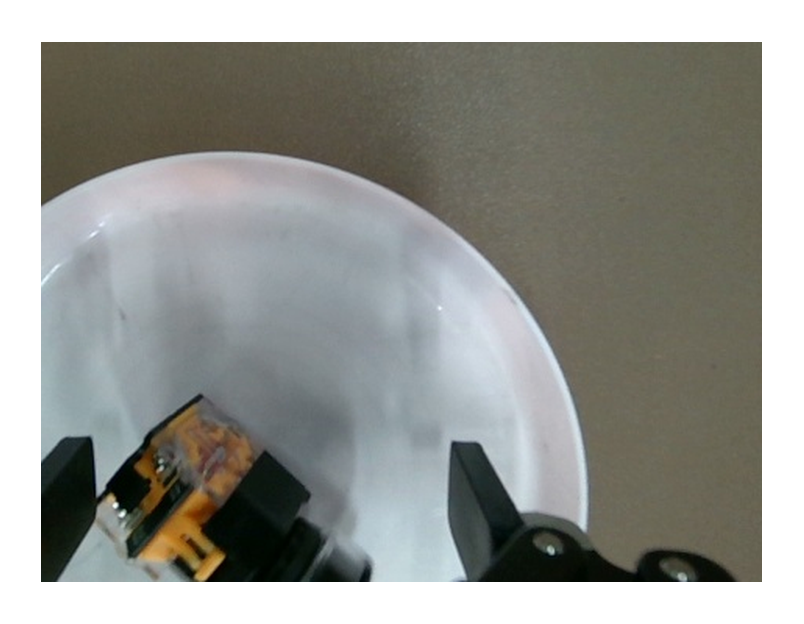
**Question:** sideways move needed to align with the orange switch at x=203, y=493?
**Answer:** Left 16 millimetres.

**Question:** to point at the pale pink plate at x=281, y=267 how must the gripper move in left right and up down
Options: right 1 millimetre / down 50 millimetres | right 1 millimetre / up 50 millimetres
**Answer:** right 1 millimetre / up 50 millimetres

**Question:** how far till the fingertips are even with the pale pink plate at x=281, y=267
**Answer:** 12 millimetres.

